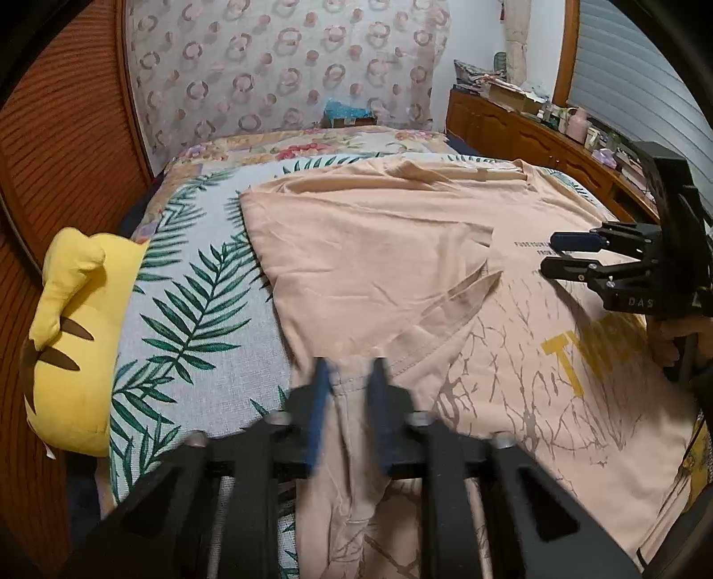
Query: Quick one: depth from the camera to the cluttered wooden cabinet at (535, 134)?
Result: 109.7 centimetres.
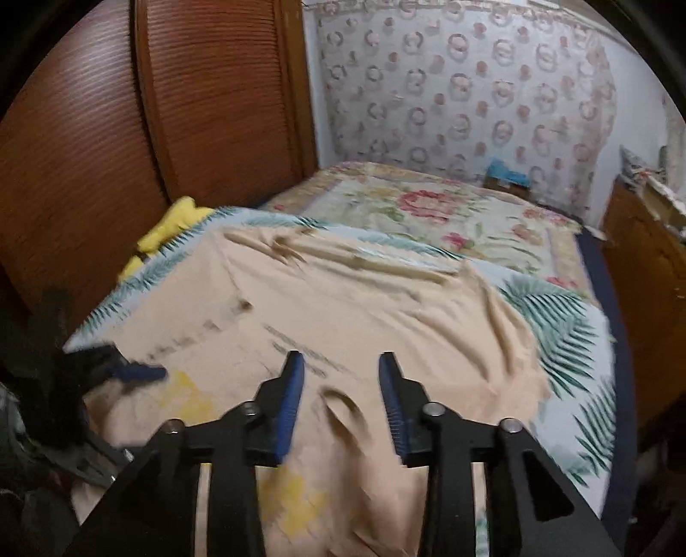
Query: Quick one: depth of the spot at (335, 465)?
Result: 14.2 centimetres.
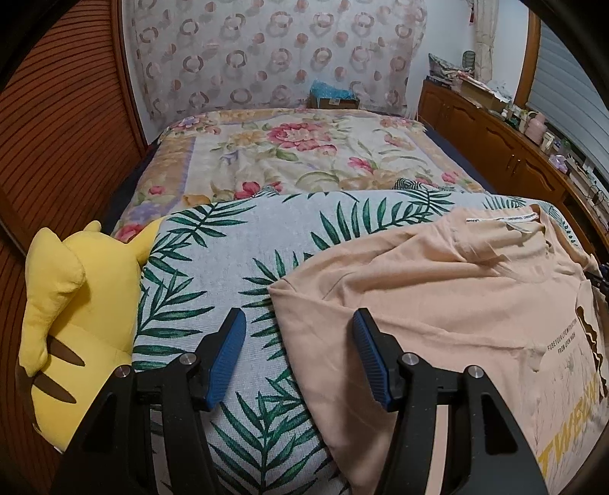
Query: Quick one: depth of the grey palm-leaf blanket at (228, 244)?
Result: 15.5 centimetres.
